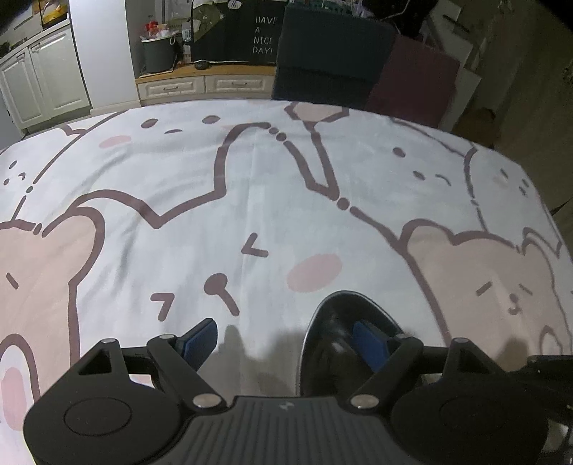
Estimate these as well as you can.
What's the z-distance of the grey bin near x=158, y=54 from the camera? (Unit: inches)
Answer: 48.5 in
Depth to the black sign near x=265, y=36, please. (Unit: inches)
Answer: 50.2 in
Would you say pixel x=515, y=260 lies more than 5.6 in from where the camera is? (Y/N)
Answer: Y
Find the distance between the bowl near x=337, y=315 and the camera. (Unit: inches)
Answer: 6.8 in
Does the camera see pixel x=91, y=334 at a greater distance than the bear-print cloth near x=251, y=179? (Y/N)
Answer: N
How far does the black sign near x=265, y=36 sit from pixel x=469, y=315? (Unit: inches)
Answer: 73.8 in
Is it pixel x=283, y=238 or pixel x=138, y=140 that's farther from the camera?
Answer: Pixel x=138, y=140
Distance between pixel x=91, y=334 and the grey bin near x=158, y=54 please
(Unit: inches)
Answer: 75.9 in
